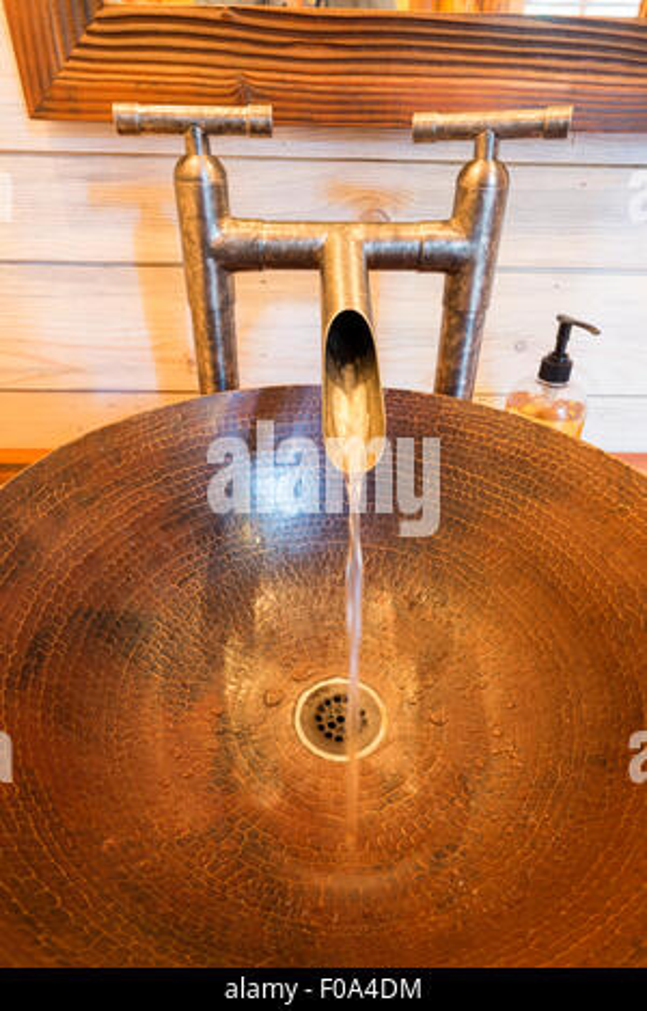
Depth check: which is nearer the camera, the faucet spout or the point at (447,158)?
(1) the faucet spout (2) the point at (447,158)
(1)
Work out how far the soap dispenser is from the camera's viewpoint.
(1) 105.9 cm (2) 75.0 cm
(2)
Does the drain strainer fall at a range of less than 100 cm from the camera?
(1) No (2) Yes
(2)
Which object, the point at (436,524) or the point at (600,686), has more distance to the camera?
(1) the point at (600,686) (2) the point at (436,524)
(2)
